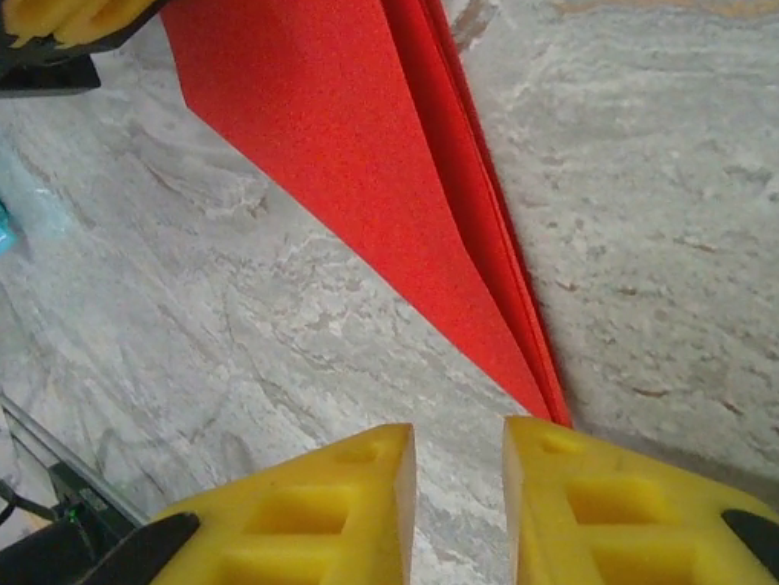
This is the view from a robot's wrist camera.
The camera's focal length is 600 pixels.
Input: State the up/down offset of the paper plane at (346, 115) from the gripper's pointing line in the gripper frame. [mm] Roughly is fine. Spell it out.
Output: up: forty millimetres
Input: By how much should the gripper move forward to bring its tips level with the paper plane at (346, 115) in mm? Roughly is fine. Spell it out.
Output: fifty-one millimetres
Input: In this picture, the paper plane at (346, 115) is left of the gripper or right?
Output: left
